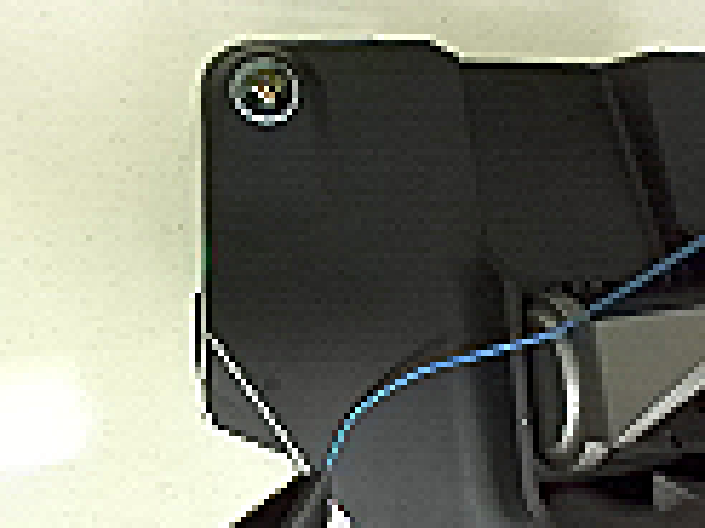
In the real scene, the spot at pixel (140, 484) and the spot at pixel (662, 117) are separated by 708mm, point to point.
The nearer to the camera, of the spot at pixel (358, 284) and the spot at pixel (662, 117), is the spot at pixel (358, 284).
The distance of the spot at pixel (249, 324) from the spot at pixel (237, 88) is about 187mm.
